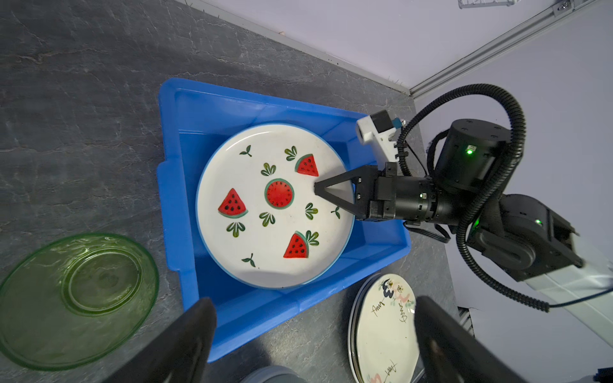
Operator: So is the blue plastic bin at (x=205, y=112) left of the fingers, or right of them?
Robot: Left
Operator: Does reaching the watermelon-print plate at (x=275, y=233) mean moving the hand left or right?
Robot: Left
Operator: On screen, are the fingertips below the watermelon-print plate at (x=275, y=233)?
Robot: Yes
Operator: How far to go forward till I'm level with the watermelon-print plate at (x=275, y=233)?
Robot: Around 0.169 m
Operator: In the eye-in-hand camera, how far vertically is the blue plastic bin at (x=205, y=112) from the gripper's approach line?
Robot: Up 0.048 m
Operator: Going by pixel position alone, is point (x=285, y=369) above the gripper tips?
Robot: No
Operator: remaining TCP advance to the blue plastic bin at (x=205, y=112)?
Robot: Around 0.210 m
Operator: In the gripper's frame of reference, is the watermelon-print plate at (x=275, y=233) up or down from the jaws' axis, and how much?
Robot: Down 0.090 m
